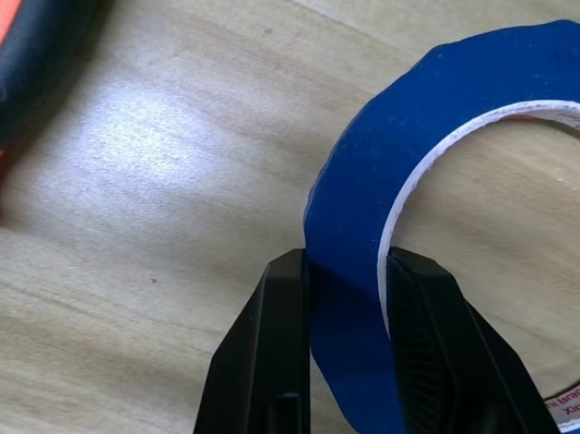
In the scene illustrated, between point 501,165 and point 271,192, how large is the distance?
0.060 m

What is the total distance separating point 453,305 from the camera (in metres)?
0.071

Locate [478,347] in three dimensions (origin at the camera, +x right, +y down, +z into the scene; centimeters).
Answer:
(2.9, 2.0, 6.4)

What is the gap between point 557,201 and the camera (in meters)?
0.118

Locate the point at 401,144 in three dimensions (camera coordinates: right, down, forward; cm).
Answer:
(2.5, -1.6, 9.6)

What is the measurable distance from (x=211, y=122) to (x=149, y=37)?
0.98 inches

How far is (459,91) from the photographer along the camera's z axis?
97 millimetres

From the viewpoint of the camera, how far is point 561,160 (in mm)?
111

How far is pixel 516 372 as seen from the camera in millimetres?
62

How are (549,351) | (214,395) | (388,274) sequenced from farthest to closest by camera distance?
(549,351)
(388,274)
(214,395)

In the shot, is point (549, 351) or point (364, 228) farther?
point (549, 351)

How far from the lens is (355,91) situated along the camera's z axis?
108 millimetres

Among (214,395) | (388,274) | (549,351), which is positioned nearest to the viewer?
(214,395)

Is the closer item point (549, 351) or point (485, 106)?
point (485, 106)

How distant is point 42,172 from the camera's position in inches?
4.08

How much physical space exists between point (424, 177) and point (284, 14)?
0.054m

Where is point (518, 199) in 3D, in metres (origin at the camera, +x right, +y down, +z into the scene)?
(0.062, -0.005, 0.114)

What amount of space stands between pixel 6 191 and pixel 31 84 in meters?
0.027

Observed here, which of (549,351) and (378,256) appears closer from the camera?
(378,256)

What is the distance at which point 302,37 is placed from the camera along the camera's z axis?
10.8 centimetres

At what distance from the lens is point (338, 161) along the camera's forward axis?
4.08 inches

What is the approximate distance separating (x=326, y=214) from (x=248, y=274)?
2.7cm

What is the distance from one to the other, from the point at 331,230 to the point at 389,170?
1.9cm
